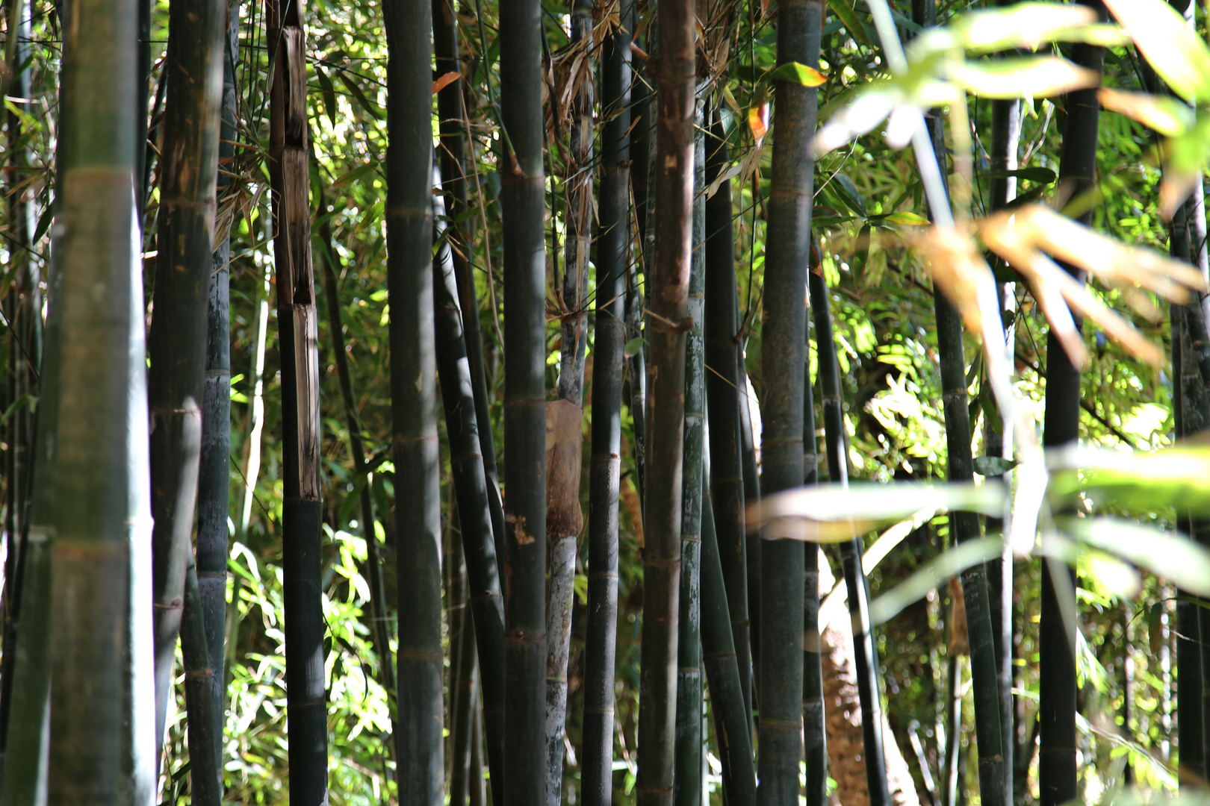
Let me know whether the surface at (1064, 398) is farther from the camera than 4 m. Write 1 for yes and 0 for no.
0

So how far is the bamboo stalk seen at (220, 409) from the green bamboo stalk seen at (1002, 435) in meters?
2.25 m.

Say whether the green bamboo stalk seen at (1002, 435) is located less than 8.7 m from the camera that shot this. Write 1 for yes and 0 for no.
1

